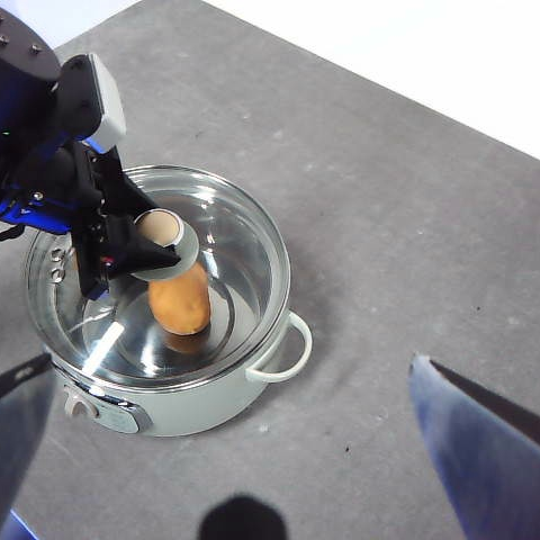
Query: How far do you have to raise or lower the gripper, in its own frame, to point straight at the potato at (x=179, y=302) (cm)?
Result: 13.7 cm down
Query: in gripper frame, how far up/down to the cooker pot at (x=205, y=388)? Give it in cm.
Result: 17.4 cm down
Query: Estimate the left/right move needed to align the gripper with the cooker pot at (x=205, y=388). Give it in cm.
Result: 2.4 cm to the left
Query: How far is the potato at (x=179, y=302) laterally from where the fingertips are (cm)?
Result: 5.3 cm to the left
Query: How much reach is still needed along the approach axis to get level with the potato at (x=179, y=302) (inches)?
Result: 13.1 in
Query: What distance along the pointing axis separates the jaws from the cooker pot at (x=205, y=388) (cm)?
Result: 24.2 cm
